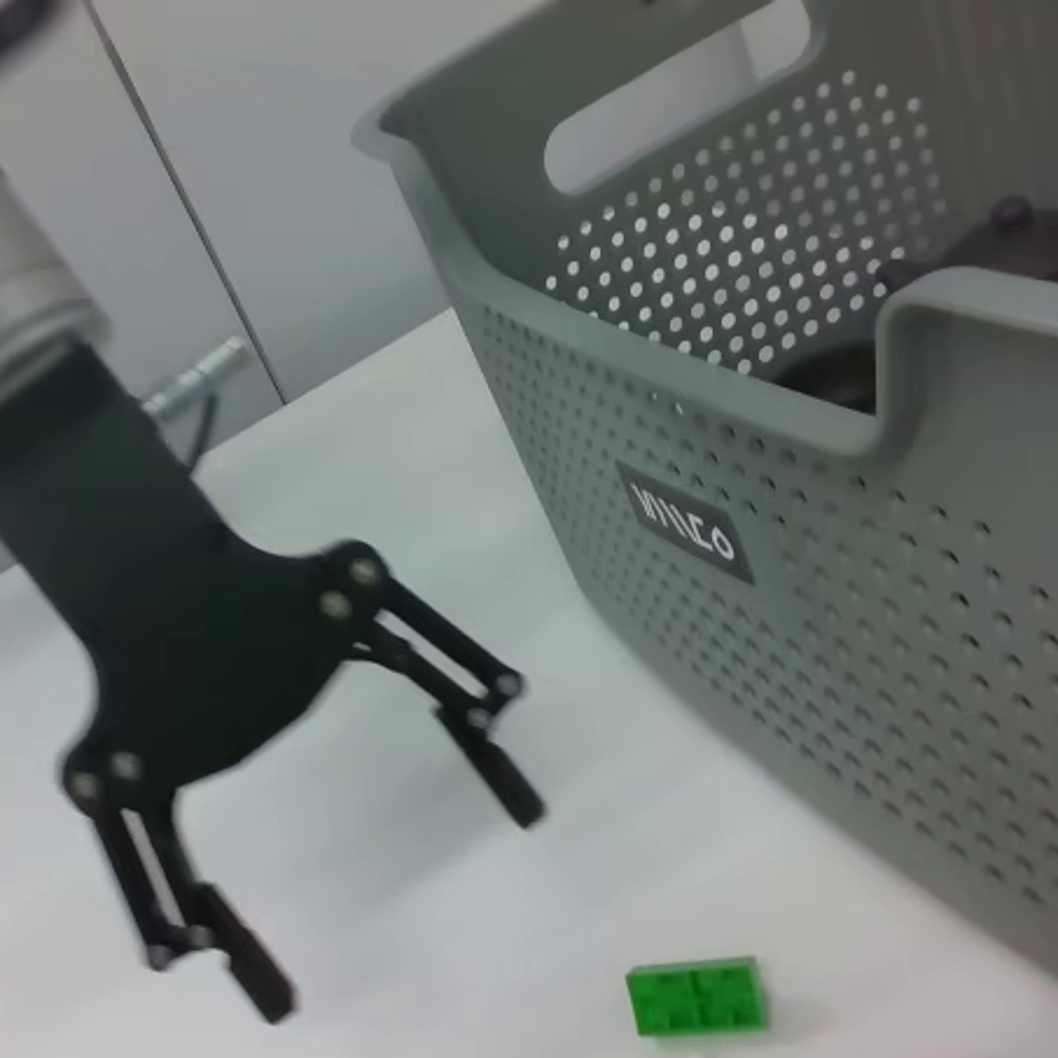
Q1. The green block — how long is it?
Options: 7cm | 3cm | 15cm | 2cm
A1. 3cm

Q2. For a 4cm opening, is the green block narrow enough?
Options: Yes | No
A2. Yes

